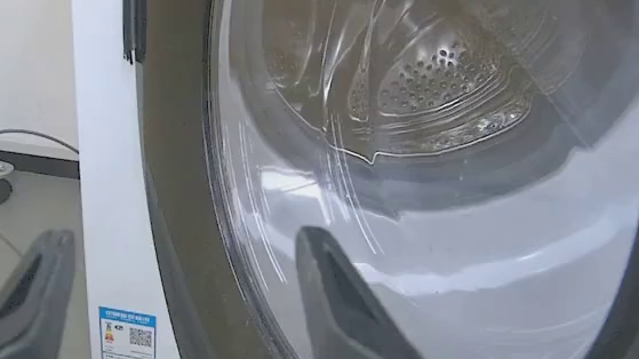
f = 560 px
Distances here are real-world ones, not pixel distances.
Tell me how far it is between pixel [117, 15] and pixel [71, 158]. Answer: About 74.8 centimetres apart.
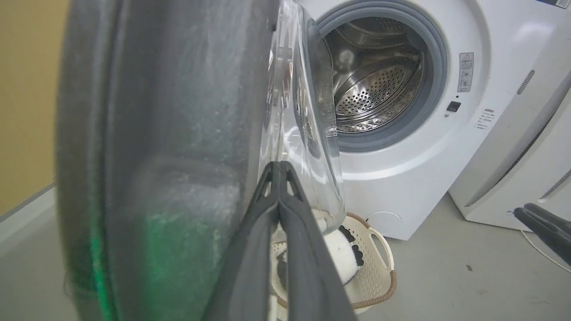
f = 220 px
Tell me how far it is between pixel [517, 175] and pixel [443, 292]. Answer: About 46.4 centimetres apart.
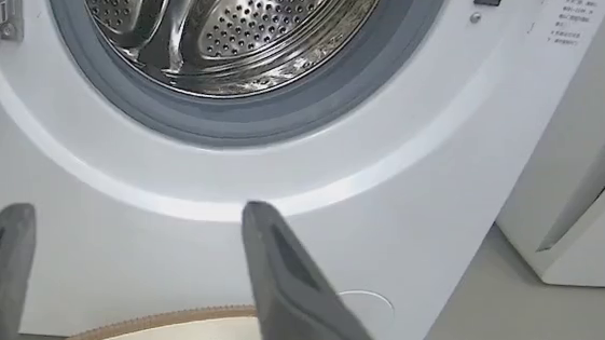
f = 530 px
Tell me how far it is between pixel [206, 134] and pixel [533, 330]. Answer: About 64.0 centimetres apart.
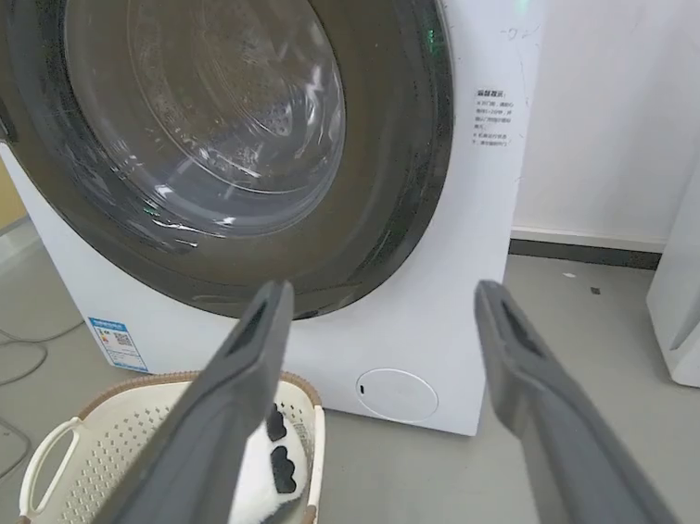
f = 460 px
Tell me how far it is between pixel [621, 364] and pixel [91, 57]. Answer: About 86.7 centimetres apart.
